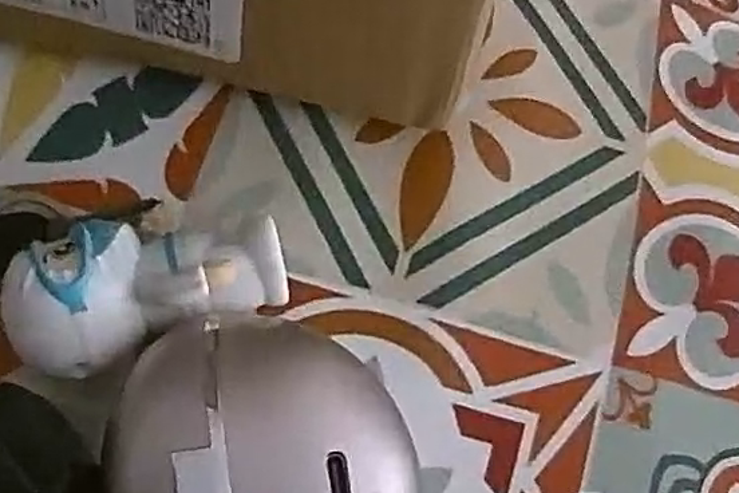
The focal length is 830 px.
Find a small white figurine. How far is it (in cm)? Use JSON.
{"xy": [87, 295], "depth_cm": 13.5}
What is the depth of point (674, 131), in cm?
17.4
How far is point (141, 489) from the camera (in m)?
0.123
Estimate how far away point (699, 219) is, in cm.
16.6
